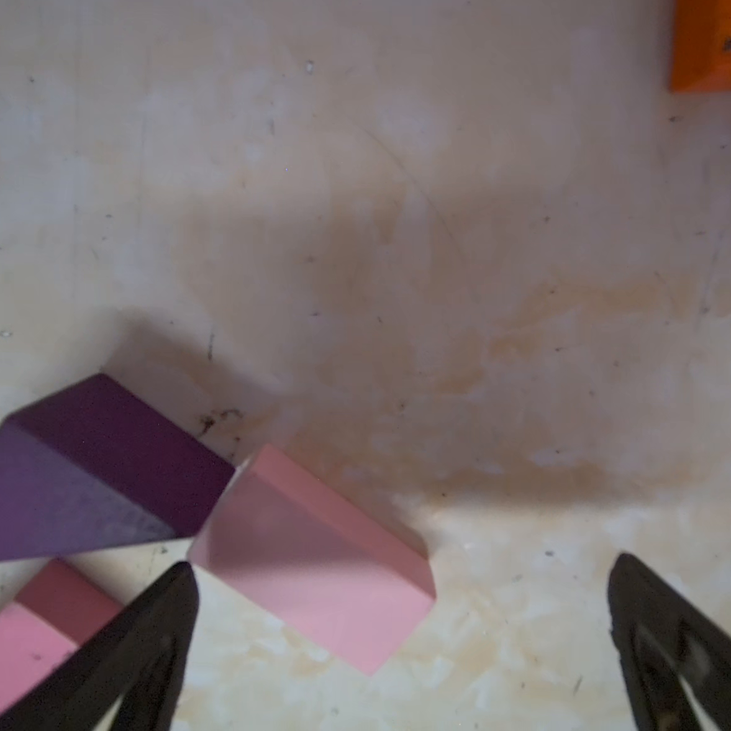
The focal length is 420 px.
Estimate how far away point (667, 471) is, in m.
0.128
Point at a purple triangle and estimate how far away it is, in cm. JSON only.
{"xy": [87, 476], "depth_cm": 8.5}
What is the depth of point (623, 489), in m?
0.128
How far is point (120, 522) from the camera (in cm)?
8.8
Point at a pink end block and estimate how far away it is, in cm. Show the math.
Location: (286, 540)
Edges: (222, 497), (417, 624)
Apparent size = sqrt((417 - 222)^2 + (624 - 497)^2) = 233 px
Physical size ≈ 6.1 cm
Distance = focal length * physical size / apparent size = 420 * 6.1 / 233 = 11.0 cm
